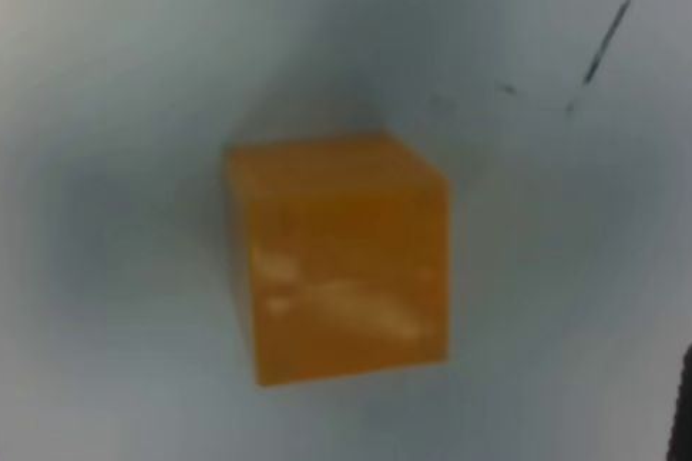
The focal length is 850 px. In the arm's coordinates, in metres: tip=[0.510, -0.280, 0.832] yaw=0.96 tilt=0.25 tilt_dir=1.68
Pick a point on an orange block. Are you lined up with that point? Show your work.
Orange block: at (341, 221)
Going straight down, the gripper lands at: (266, 296)
Gap right in the picture ≈ 0.014 m
Gap up in the picture ≈ 0.015 m
Picture right, in the arm's axes = (cos(yaw), sin(yaw)) = (cos(0.96), sin(0.96)) = (0.574, 0.819)
Picture up, in the arm's axes = (-sin(yaw), cos(yaw)) = (-0.819, 0.574)
Move = gap right × picture right + gap up × picture up = 0.014 × (0.574, 0.819) + 0.015 × (-0.819, 0.574) = (-0.004, 0.020) m
Target = tip + move = (0.510, -0.280) + (-0.004, 0.020) = (0.506, -0.260) m
Length of the move = √((-0.004)² + 0.020²) = 0.02040 m
Lined up (within 0.02 m)? 0.02040 ≥ 0.02, so no
